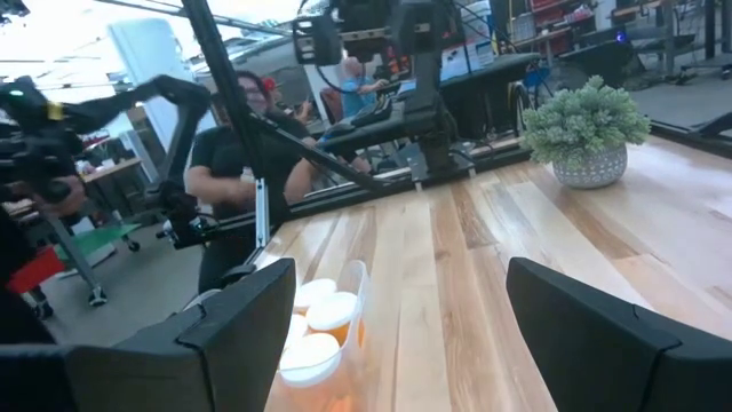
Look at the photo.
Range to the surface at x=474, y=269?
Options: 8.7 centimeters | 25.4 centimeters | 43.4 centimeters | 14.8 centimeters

43.4 centimeters

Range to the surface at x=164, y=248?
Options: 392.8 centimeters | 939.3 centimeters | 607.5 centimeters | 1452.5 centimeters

392.8 centimeters

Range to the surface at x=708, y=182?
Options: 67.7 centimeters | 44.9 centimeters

44.9 centimeters

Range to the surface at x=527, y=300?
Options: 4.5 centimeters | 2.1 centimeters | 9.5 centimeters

9.5 centimeters

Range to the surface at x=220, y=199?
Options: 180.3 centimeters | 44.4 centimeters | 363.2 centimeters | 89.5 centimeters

89.5 centimeters

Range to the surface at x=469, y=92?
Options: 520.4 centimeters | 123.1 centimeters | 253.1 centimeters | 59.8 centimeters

123.1 centimeters

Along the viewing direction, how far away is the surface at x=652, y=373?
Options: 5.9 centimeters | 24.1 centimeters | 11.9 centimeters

5.9 centimeters

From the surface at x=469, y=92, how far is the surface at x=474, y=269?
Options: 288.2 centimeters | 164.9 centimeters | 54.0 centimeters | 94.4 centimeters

94.4 centimeters

